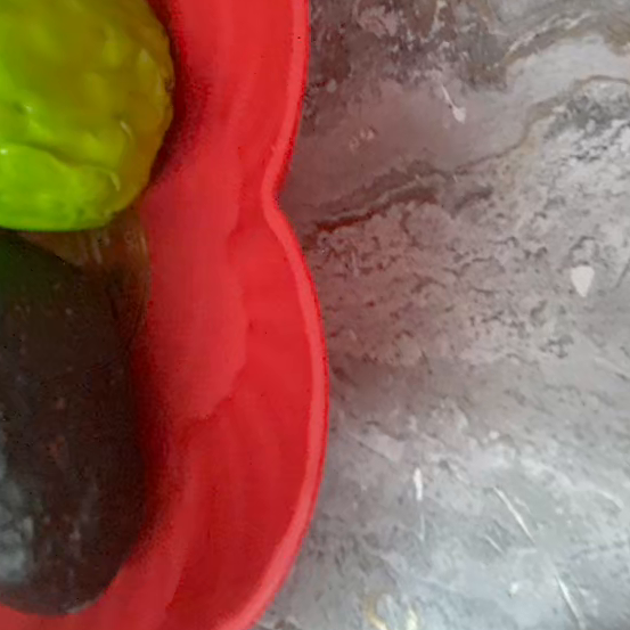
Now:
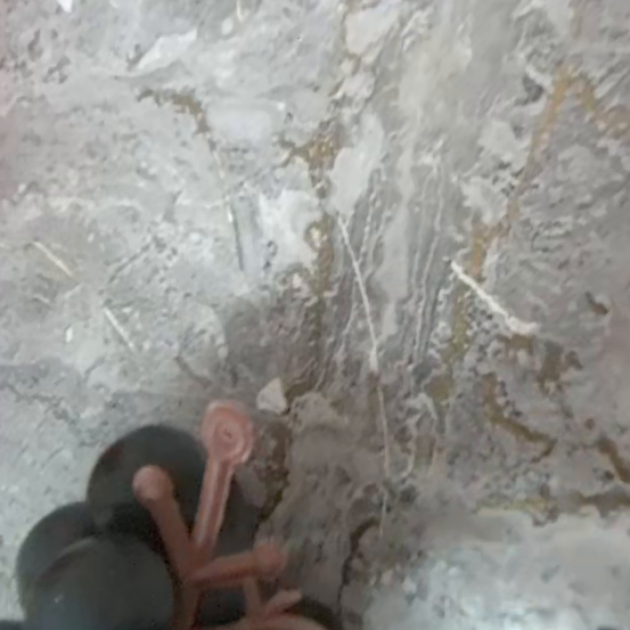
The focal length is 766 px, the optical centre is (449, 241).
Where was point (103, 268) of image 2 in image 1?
[566, 543]
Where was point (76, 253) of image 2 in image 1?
[540, 518]
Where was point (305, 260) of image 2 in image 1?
out of view
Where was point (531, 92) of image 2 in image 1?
out of view
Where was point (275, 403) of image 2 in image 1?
out of view
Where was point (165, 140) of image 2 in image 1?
out of view
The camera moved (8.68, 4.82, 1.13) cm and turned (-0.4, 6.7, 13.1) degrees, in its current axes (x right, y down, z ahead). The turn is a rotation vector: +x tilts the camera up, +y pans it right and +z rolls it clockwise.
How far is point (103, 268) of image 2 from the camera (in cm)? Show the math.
Match in image 1: (566, 543)
Lens distortion: small, but non-square pixels can throw off triangulation
Depth by eye ≈ 15.1 cm
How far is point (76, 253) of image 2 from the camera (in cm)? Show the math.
Match in image 1: (540, 518)
Lens distortion: small, but non-square pixels can throw off triangulation
Depth by eye ≈ 15.3 cm
